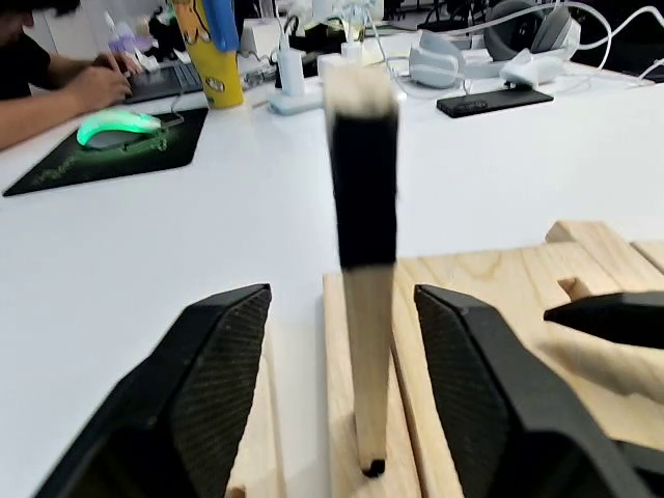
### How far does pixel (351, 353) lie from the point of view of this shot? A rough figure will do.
8 centimetres

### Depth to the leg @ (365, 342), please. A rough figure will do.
8 centimetres

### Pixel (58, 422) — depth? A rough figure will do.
17 centimetres

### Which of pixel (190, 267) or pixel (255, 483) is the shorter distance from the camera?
pixel (255, 483)

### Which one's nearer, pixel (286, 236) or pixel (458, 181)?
pixel (286, 236)

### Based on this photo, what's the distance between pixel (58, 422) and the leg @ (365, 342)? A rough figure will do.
19 centimetres

